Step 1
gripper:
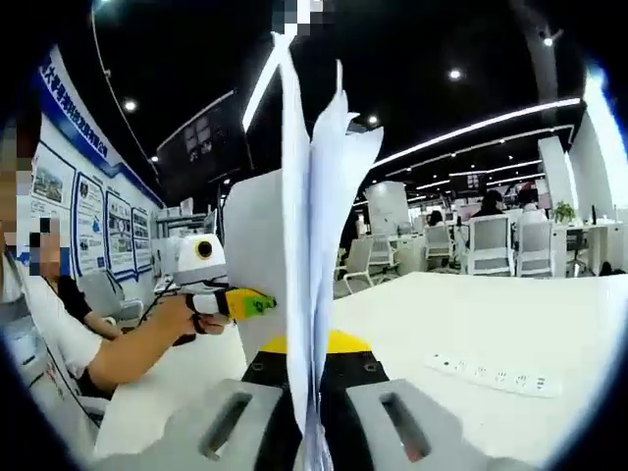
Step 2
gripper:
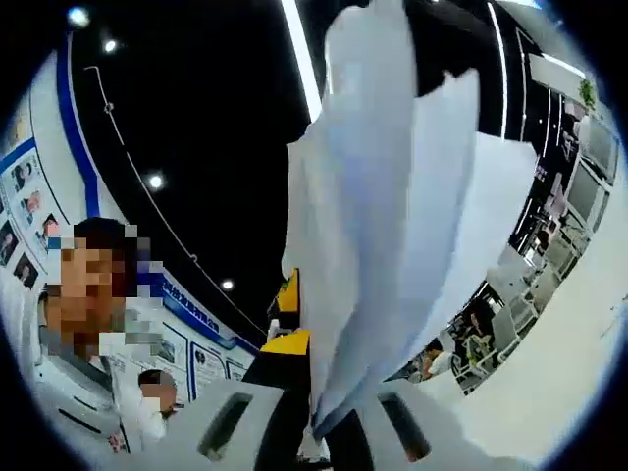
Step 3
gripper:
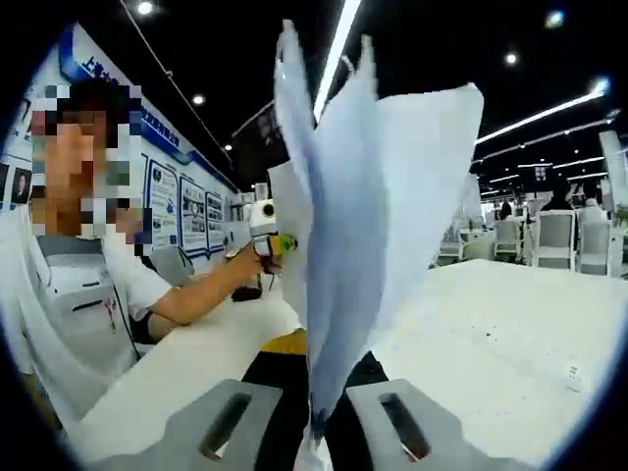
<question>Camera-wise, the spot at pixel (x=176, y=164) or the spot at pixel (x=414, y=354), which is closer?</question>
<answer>The spot at pixel (x=414, y=354)</answer>
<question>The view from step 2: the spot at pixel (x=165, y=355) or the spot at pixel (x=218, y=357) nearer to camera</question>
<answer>The spot at pixel (x=165, y=355)</answer>
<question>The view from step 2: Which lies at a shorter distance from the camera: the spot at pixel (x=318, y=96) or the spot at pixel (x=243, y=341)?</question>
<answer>The spot at pixel (x=318, y=96)</answer>
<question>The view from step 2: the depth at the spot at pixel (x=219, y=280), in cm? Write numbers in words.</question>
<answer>Two hundred seventy centimetres</answer>
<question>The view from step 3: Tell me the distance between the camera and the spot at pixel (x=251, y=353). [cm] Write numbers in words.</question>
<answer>Twenty-nine centimetres</answer>
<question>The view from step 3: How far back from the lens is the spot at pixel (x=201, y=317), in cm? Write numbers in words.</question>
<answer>Forty-five centimetres</answer>
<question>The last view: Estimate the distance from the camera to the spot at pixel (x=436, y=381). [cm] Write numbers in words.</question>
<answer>Eighteen centimetres</answer>
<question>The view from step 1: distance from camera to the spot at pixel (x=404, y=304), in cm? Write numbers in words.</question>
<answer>Fifty-eight centimetres</answer>
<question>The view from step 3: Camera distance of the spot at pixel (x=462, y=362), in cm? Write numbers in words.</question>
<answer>Nineteen centimetres</answer>
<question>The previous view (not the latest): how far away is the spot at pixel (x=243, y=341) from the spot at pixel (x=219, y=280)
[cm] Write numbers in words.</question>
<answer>One hundred thirty-four centimetres</answer>
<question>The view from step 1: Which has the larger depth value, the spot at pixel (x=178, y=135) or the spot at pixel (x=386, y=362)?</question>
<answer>The spot at pixel (x=178, y=135)</answer>
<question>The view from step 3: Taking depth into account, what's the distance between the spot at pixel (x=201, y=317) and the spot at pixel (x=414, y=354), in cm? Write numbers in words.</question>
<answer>Forty-eight centimetres</answer>
